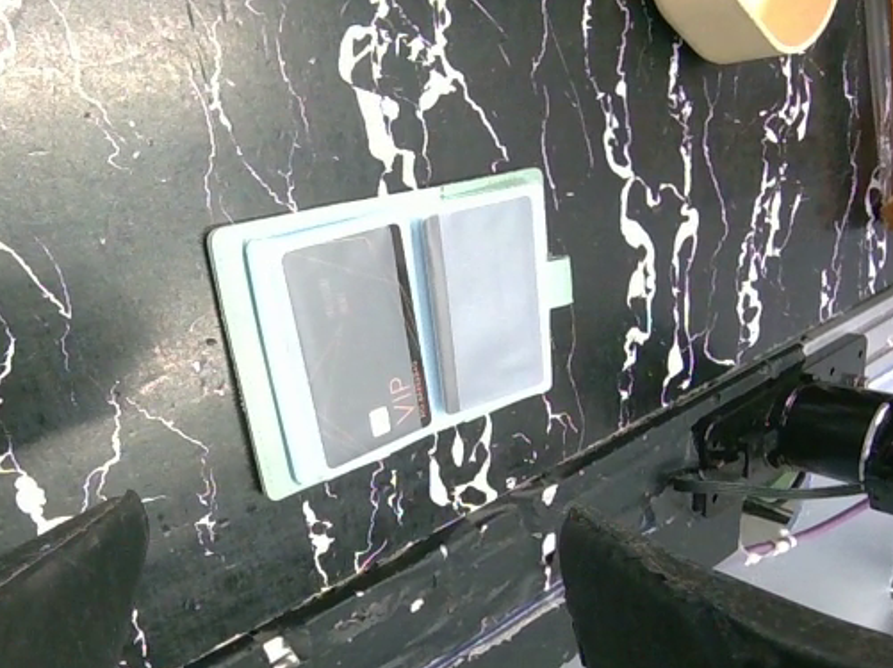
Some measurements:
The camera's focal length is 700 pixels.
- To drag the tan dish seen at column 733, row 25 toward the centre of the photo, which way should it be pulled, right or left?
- Left.
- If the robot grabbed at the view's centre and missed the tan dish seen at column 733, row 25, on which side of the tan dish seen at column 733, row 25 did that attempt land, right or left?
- Left.
